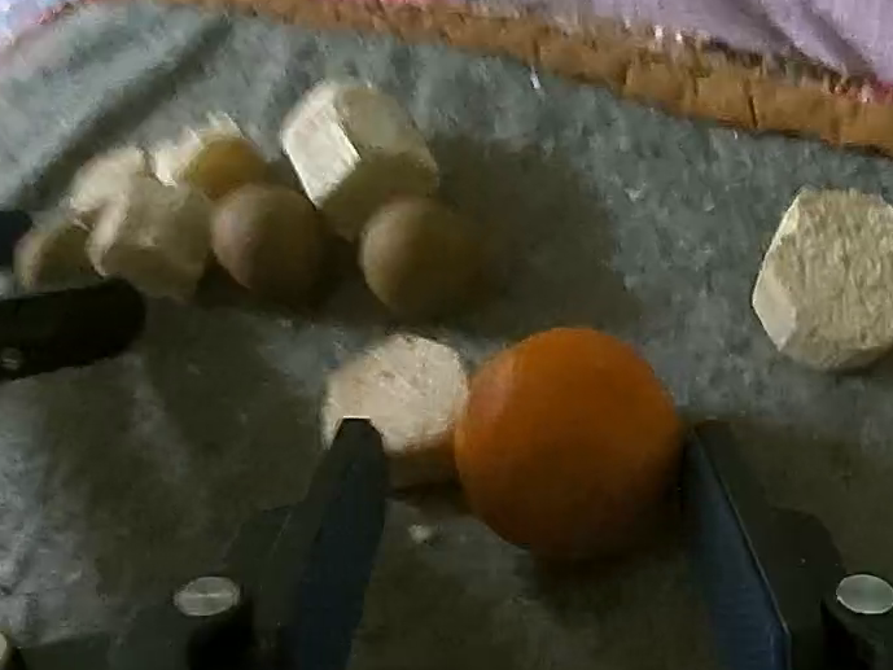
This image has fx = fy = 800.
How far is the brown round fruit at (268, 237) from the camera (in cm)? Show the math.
Real size: about 2.3 cm
Edges: (261, 300), (275, 185)
Apparent size = sqrt((275 - 261)^2 + (300 - 185)^2) = 116 px
Distance from the camera = focal length * real size / apparent size = 800 * 2.3 / 116 = 15.9 cm
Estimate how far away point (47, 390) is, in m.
0.164
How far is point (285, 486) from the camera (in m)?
0.139
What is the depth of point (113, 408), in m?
0.157
